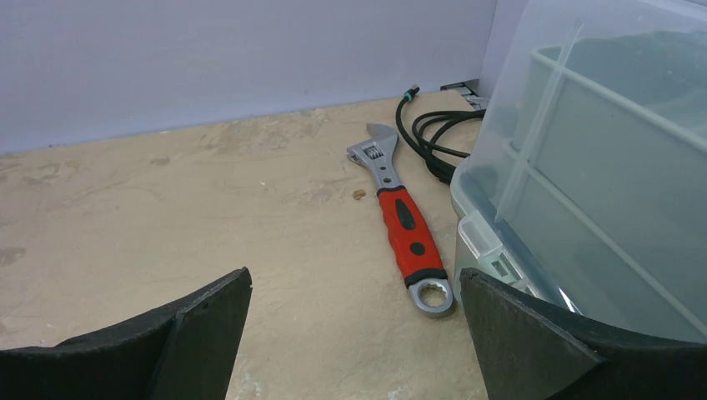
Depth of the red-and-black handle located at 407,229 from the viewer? 31.1 cm.
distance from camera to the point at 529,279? 15.2 cm.
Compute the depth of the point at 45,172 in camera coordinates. 40.9 cm.
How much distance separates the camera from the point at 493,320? 11.3 cm.
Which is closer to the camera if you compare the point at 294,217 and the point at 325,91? The point at 294,217.
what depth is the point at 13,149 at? 46.6 cm.
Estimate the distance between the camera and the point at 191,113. 49.6 cm.
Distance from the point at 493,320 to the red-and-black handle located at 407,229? 19.8 cm.
